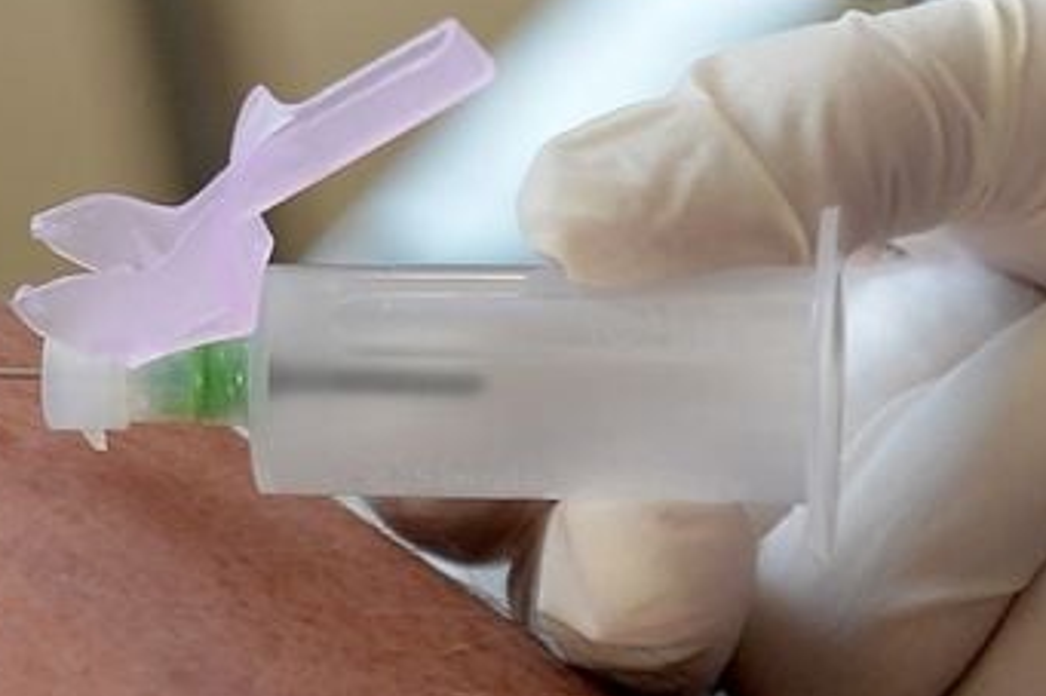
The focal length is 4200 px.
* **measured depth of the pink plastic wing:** 12.5 inches.
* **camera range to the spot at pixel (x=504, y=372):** 12.5 inches.
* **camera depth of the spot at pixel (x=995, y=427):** 13.1 inches.
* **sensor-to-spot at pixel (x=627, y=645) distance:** 13.1 inches.
